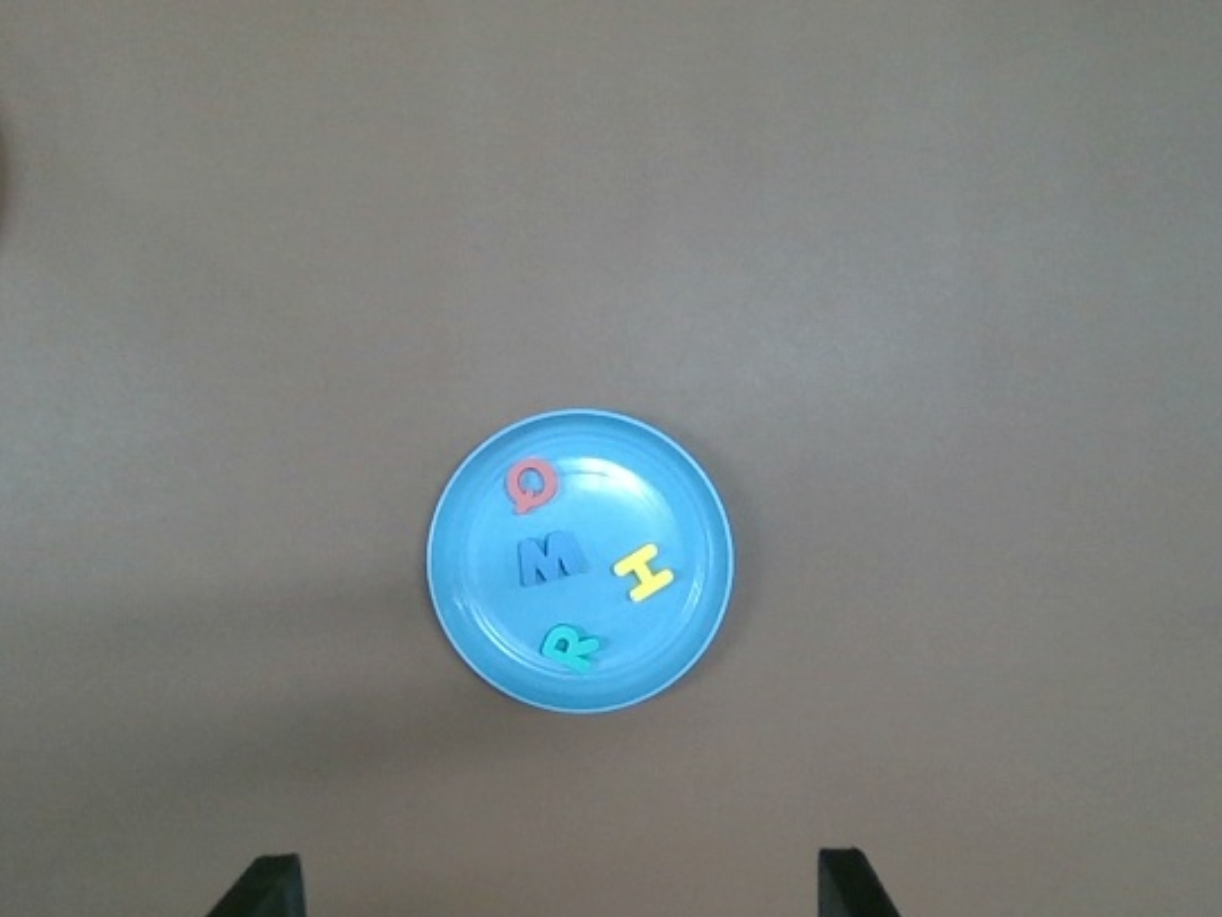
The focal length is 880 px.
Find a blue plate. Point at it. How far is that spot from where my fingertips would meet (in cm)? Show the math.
Where the fingertips would meet: at (564, 864), depth ≈ 16.4 cm
Blue plate: at (579, 552), depth ≈ 58.0 cm
Forward = object depth - fingertip depth = 58.0 - 16.4 = 41.6 cm
Right of the fingertips ≈ -1.7 cm
Down from the fingertips ≈ -5.6 cm
Distance = sqrt(forward^2 + right^2 + down^2) = sqrt(41.6^2 + (-1.7)^2 + (-5.6)^2) = 42.0 cm
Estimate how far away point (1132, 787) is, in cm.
60.6
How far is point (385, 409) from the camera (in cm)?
57.6
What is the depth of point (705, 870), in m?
0.61
